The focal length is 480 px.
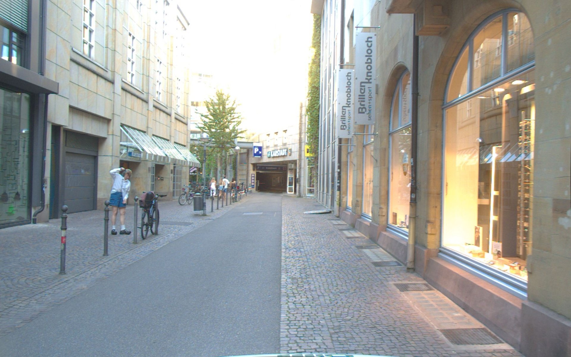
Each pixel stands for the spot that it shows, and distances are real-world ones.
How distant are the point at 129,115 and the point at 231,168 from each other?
42.3 metres

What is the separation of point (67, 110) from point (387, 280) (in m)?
13.7

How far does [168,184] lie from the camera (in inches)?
1254

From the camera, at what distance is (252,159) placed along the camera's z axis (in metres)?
55.9

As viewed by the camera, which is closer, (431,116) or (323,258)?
(431,116)

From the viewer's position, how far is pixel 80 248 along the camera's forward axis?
10382 millimetres

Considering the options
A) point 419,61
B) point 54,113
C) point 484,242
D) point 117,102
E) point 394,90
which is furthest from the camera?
point 117,102

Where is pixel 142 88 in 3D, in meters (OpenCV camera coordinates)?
(-8.04, -4.53, 26.17)

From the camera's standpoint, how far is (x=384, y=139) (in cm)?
1129

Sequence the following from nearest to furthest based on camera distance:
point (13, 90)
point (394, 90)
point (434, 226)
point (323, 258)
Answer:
point (434, 226)
point (323, 258)
point (394, 90)
point (13, 90)

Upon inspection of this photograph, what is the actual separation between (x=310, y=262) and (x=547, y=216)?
206 inches

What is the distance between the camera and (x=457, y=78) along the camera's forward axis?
735 centimetres

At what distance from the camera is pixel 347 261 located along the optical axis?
888 cm

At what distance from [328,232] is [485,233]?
7.40m

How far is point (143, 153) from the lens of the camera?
22.3 meters

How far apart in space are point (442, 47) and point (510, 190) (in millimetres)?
2344

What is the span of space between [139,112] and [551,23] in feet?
76.8

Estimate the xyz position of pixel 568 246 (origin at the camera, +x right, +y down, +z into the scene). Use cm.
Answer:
(218, 53, 376)

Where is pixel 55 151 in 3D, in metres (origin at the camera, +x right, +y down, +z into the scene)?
(-8.18, -0.81, 16.71)

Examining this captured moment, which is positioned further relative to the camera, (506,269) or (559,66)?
(506,269)

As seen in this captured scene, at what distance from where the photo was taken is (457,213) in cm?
738

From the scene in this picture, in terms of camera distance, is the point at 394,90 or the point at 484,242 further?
the point at 394,90

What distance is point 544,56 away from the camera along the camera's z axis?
13.6ft
